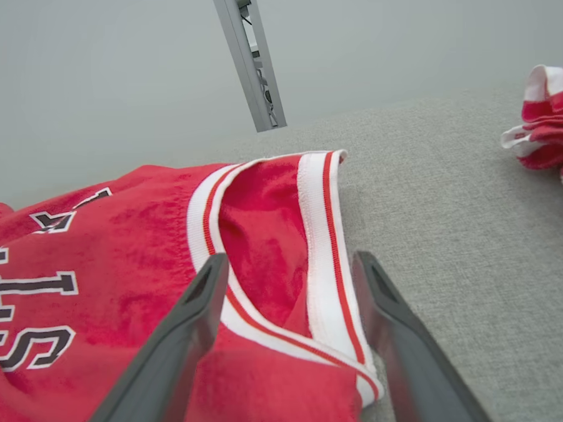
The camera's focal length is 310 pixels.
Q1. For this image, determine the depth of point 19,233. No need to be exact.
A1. 20 cm.

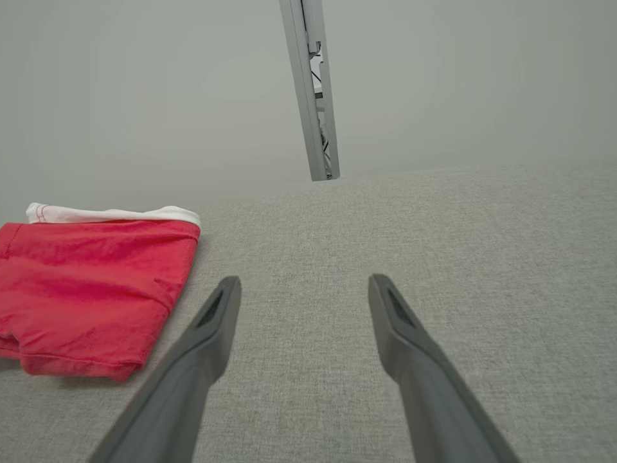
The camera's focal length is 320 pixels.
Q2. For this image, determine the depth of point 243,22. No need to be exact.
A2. 59 cm.

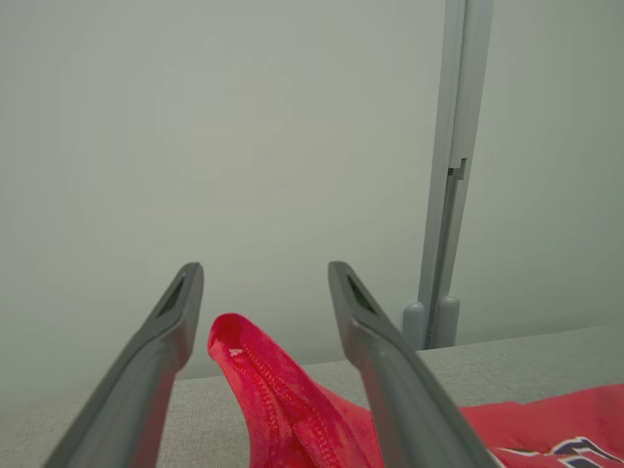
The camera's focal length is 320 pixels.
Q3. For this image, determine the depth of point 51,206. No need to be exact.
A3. 43 cm.

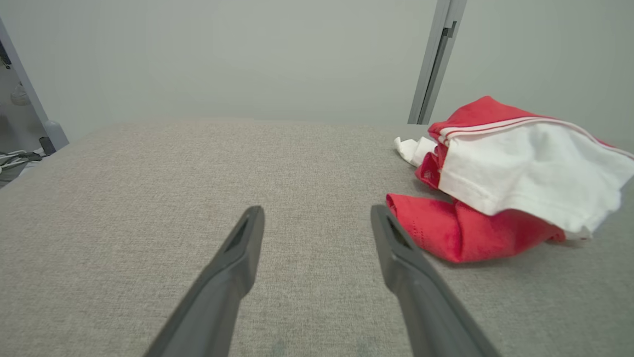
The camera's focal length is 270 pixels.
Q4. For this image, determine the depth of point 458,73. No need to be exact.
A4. 69 cm.

